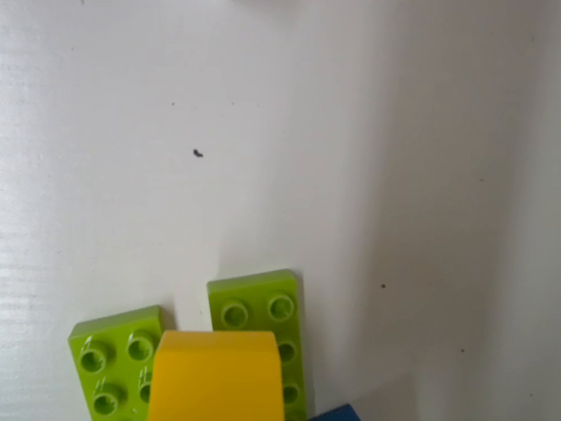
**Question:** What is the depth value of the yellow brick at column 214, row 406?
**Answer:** Roughly 8.5 centimeters

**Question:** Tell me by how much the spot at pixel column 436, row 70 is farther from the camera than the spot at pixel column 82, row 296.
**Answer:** Roughly 2.5 centimeters

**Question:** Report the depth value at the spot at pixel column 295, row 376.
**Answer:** Roughly 13.7 centimeters

